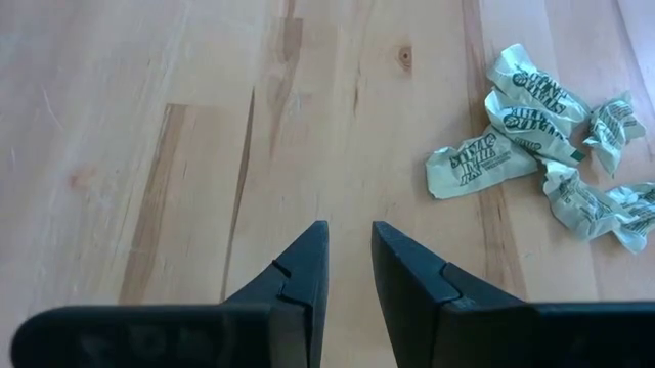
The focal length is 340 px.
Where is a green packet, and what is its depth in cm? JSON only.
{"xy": [522, 122], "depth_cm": 17.2}
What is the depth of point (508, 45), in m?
0.20
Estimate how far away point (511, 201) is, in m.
0.17
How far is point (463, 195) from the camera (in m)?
0.17
